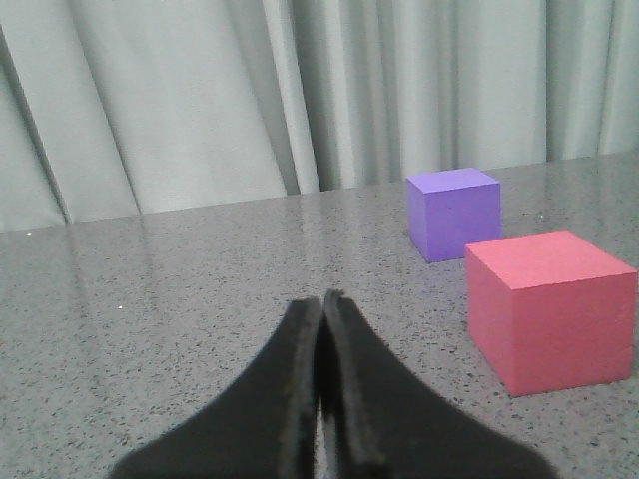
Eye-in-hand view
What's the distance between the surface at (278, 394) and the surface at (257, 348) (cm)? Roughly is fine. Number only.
25
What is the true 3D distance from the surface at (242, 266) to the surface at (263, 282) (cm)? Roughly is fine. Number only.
5
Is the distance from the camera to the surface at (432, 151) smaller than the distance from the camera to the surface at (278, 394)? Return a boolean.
False
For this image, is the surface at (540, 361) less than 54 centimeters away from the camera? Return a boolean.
True
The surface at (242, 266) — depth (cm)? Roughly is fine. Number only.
44
